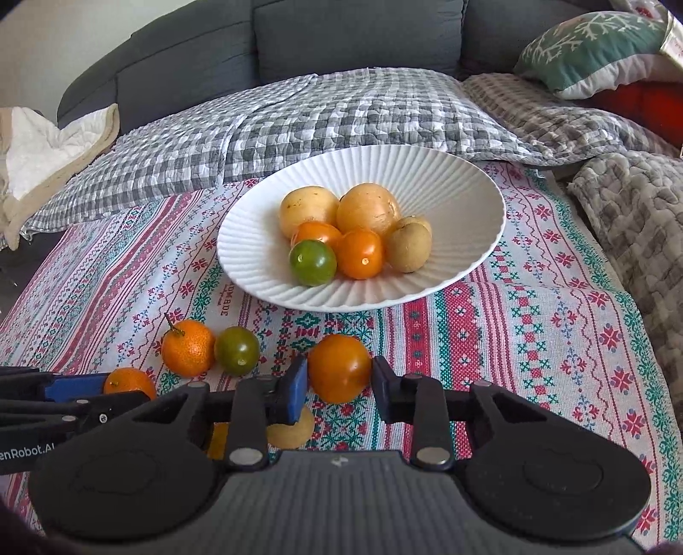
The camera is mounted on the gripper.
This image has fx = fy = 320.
Operator: What width must the gripper clear to close on the small tan fruit seen at (409,243)? Answer in a sentence.
Robot: The real width of the small tan fruit seen at (409,243) is roughly 0.026 m.
Operator: Depth reading at the small tan fruit seen at (409,243)? Answer in a sentence.
Robot: The camera sees the small tan fruit seen at (409,243) at a depth of 0.173 m.
Operator: Which is the more distant of the smooth orange tomato seen at (340,363) and the white ribbed plate? Answer in a sentence.
Robot: Of the smooth orange tomato seen at (340,363) and the white ribbed plate, the one sitting further away is the white ribbed plate.
Operator: Could you work out the distance between the small tan fruit seen at (409,243) and the white ribbed plate seen at (437,185)? Answer in a sentence.
Robot: Going straight from the small tan fruit seen at (409,243) to the white ribbed plate seen at (437,185) covers 0.106 m.
